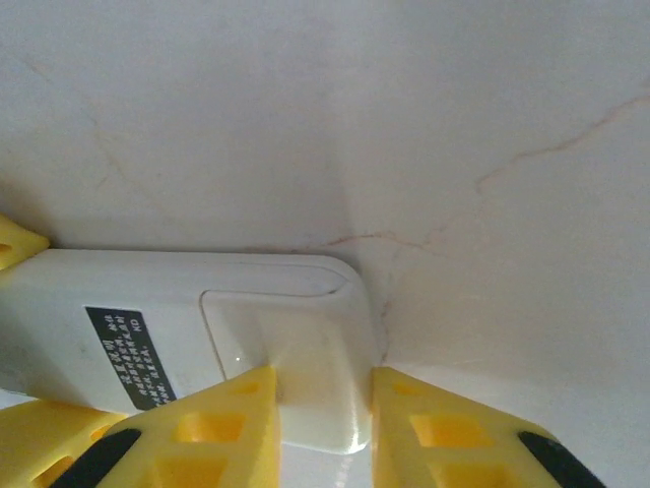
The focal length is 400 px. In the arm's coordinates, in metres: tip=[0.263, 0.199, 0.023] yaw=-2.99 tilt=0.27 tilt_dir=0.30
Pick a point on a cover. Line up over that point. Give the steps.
Cover: pixel (293, 349)
Spot straight below the gripper: (328, 386)
Error right in the image ≈ -0.007 m
Error up in the image ≈ 0.013 m
Image right, in the arm's axes = (cos(yaw), sin(yaw)) = (cos(-2.99), sin(-2.99)) = (-0.989, -0.151)
Image up, in the arm's axes = (-sin(yaw), cos(yaw)) = (0.151, -0.989)
Move = error right × image right + error up × image up = -0.007 × (-0.989, -0.151) + 0.013 × (0.151, -0.989) = (0.009, -0.012) m
Goal = tip + move = (0.263, 0.199) + (0.009, -0.012) = (0.272, 0.187) m
Distance to move = √(0.009² + (-0.012)²) = 0.015 m
Already lined up (within 0.02 m)? 0.015 < 0.02, so yes
